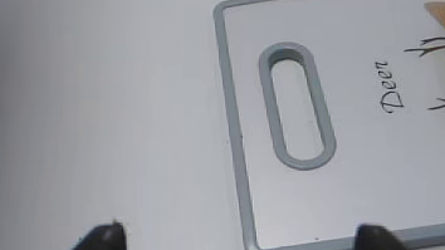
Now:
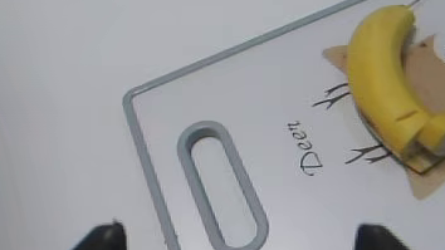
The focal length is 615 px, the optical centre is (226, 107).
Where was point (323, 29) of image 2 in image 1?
out of view
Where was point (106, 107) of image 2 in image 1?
[196, 12]
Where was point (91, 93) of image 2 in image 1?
out of view
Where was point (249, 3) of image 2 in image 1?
out of view
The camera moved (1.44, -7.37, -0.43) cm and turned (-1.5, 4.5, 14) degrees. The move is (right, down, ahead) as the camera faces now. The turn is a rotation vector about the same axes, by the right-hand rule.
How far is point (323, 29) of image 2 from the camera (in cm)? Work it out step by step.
Same point in image 1: out of view, so can't triangulate
Estimated depth ≈ 47.8 cm
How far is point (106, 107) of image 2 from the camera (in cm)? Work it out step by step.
Same point in image 1: (196, 12)
Lens distortion: small
Without the rotation = (196, 12) rotated by (1.5, -4.5, -14) degrees = (123, 11)
Shift in y = 11 − 107 = -96 px
Pixels from centre = 11 − 107 = -96 px
Depth = (focal length × move down − pixels from centre × move ahead) ÷ shift = (615 × (-7.37) − (-96) × (-0.43)) ÷ (-96) = (-4532.55 − 41.28) ÷ (-96) = -4573.83 ÷ (-96) = 47.6 cm
